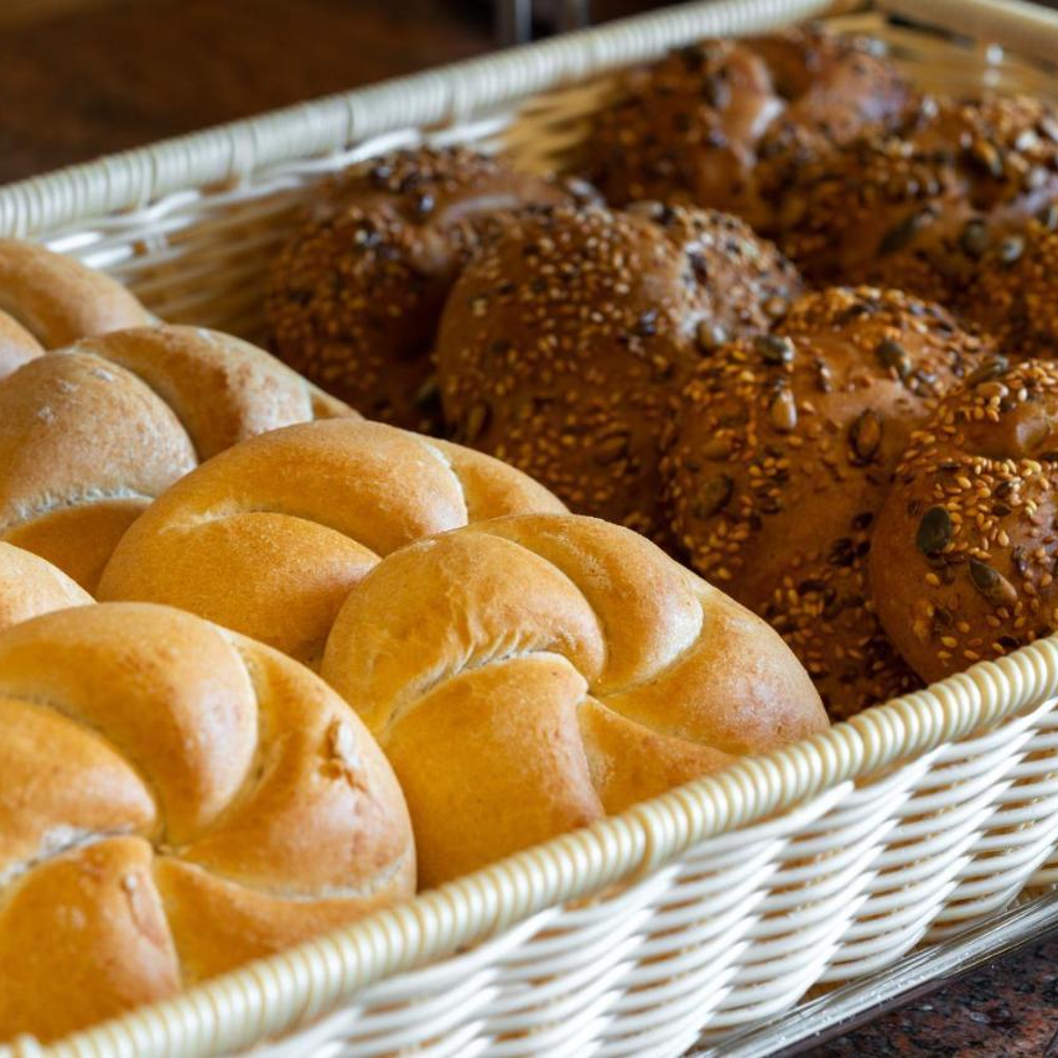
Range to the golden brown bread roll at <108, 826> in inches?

Approximately 19.0in

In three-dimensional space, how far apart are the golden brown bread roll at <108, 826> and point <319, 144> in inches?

Approximately 14.0in

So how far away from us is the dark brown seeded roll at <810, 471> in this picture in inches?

Approximately 25.6in

